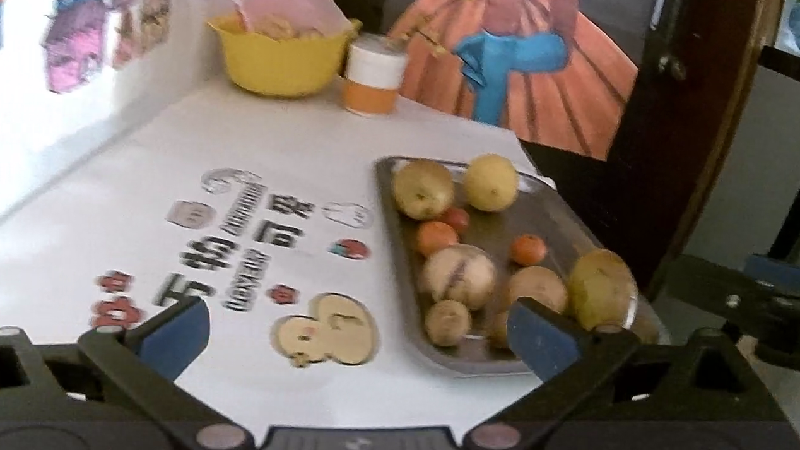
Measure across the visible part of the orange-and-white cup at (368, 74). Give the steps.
Actual span ≈ 7.8 cm
Endpoints: (346, 69), (400, 82)
Apparent span = √((400 − 346)² + (82 − 69)²) = 56 px
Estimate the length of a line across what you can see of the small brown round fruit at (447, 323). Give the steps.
Actual span ≈ 2.8 cm
Endpoints: (424, 323), (470, 323)
Apparent span = 470 − 424 = 46 px
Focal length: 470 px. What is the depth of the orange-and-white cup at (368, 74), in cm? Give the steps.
Depth = focal length × actual span ÷ apparent span = 470 × 7.8 ÷ 56 = 65.5 cm
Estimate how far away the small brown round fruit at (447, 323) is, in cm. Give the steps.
Depth = focal length × actual span ÷ apparent span = 470 × 2.8 ÷ 46 = 28.6 cm
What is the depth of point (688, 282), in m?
0.16
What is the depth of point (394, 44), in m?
0.63
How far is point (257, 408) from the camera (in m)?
0.21
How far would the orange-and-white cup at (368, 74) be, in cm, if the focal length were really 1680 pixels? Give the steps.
Depth = focal length × actual span ÷ apparent span = 1680 × 7.8 ÷ 56 = 234.0 cm
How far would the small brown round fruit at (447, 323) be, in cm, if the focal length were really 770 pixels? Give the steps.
Depth = focal length × actual span ÷ apparent span = 770 × 2.8 ÷ 46 = 46.9 cm
